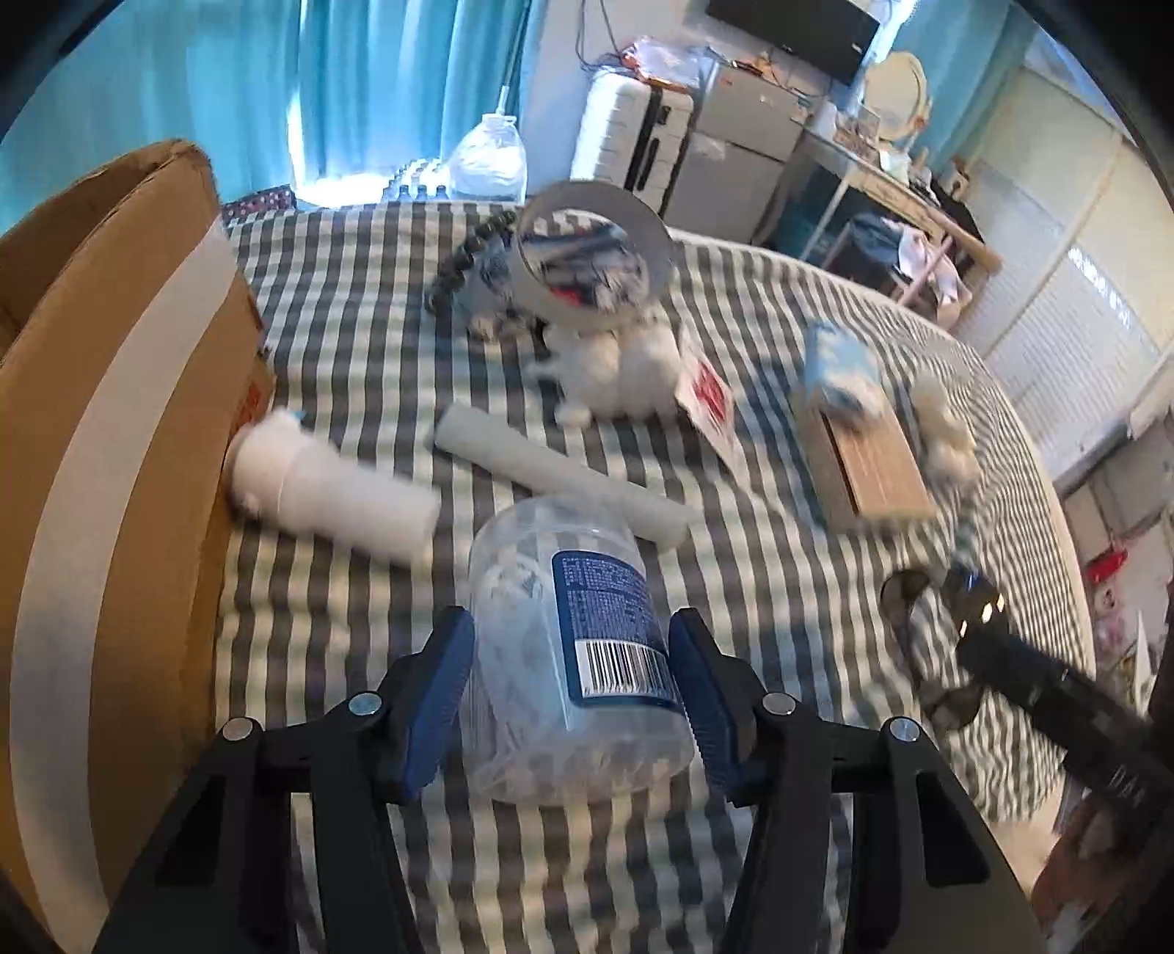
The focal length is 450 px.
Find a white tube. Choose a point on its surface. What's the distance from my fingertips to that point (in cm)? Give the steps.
Where the fingertips would meet: at (574, 614), depth ≈ 13.1 cm
White tube: at (475, 435), depth ≈ 20.6 cm
Ahead = object depth − fingertip depth = 20.6 − 13.1 = 7.5 cm
Right of the fingertips ≈ -4.7 cm
Down from the fingertips ≈ -6.4 cm
Total distance = √(ahead² + right² + down²) = √(7.5² + (-4.7)² + (-6.4)²) = 10.9 cm
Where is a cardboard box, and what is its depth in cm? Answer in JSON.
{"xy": [866, 475], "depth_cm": 21.1}
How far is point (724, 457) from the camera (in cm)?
22.6
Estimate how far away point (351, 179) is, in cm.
134.3
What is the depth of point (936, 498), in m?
0.261
